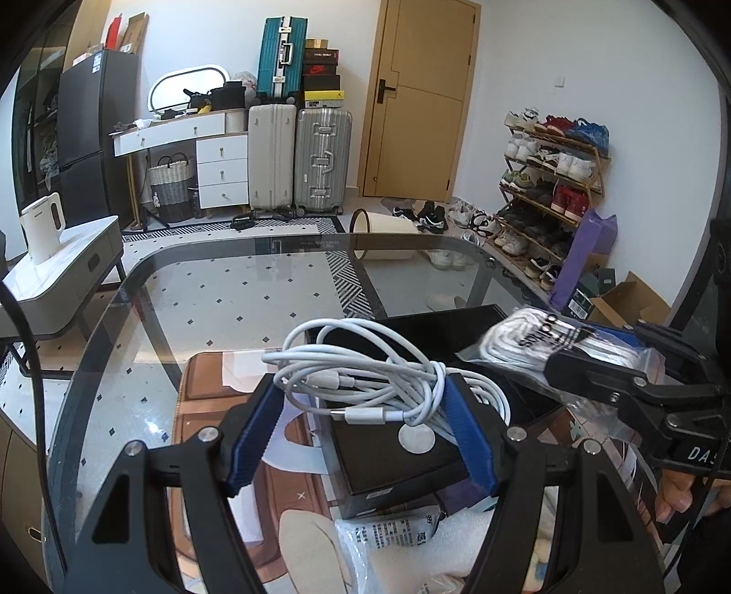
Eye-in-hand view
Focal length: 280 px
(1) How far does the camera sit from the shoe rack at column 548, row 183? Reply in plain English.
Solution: From the viewpoint of this photo, the shoe rack at column 548, row 183 is 1303 millimetres away.
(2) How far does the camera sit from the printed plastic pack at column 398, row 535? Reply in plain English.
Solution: From the viewpoint of this photo, the printed plastic pack at column 398, row 535 is 132 millimetres away.
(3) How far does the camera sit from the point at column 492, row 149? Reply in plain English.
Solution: From the viewpoint of this photo, the point at column 492, row 149 is 1864 millimetres away.
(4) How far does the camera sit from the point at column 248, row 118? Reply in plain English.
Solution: From the viewpoint of this photo, the point at column 248, row 118 is 1339 millimetres away.
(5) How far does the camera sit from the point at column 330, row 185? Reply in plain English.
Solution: From the viewpoint of this photo, the point at column 330, row 185 is 1698 millimetres away.
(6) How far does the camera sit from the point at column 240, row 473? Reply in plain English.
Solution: From the viewpoint of this photo, the point at column 240, row 473 is 64 millimetres away.
